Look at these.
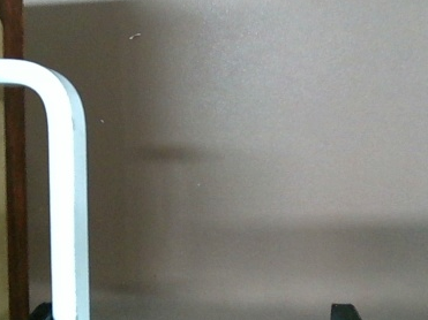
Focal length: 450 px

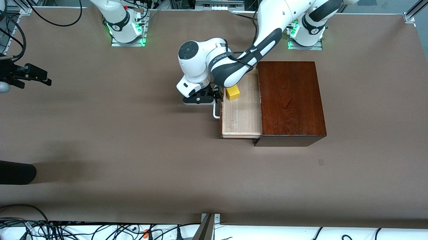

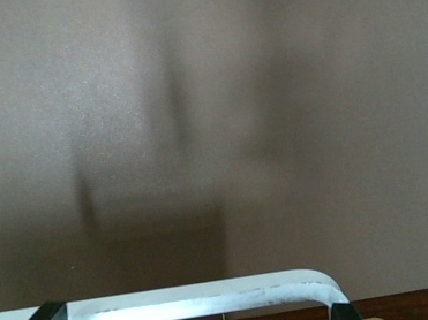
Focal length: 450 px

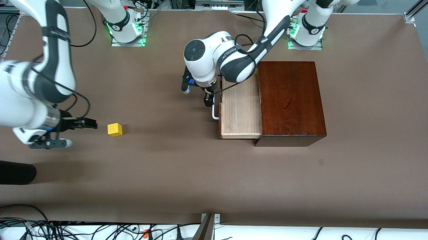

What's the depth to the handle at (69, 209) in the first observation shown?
Approx. 13.6 centimeters.
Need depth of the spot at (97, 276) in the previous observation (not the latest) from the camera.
Approx. 31.0 centimeters.
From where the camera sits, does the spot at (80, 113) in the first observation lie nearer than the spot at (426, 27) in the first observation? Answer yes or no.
Yes.
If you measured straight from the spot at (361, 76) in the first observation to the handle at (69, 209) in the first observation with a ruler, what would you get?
Approx. 18.3 centimeters.
